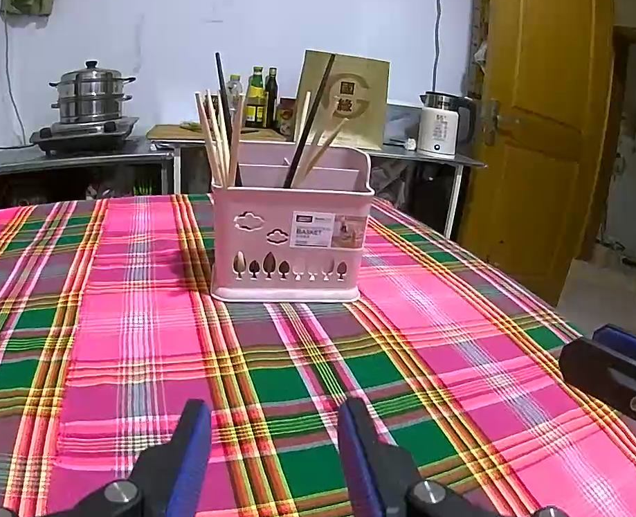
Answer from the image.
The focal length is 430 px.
Behind the point at [104, 372], at a greater camera distance, sits the point at [504, 249], by 1.52 m.
The estimated depth of the point at [132, 66] from the camera is 1.46 m.
The point at [594, 107] sits 1.68 m from the camera.
